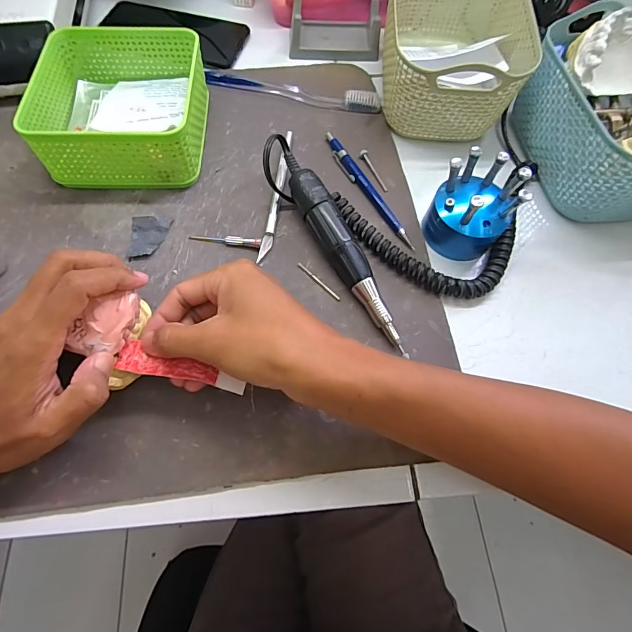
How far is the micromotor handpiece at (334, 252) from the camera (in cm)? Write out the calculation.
Opposite edges: (262, 162), (407, 356)
Real size parallel to the image plane ≈ 18.8 cm
Size in the image = √((407 − 262)² + (356 − 162)²) = 242 px
Focal length ≈ 410 px
Depth = focal length × real size ÷ size in the image = 410 × 18.8 ÷ 242 = 31.9 cm
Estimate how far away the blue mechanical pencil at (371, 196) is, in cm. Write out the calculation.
Opposite edges: (325, 134), (411, 249)
Real size parallel to the image plane ≈ 12.6 cm
Size in the image = √((411 − 325)² + (249 − 134)²) = 144 px
Depth = focal length × real size ÷ size in the image = 410 × 12.6 ÷ 144 = 35.9 cm
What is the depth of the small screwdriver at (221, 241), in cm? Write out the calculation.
Opposite edges: (189, 236), (260, 245)
Real size parallel to the image plane ≈ 5.8 cm
Size in the image = √((260 − 189)² + (245 − 236)²) = 72 px
Depth = focal length × real size ÷ size in the image = 410 × 5.8 ÷ 72 = 33.0 cm
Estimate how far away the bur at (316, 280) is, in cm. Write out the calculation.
Opposite edges: (298, 263), (340, 301)
Real size parallel to the image plane ≈ 4.4 cm
Size in the image = √((340 − 298)² + (301 − 263)²) = 57 px
Depth = focal length × real size ÷ size in the image = 410 × 4.4 ÷ 57 = 31.6 cm
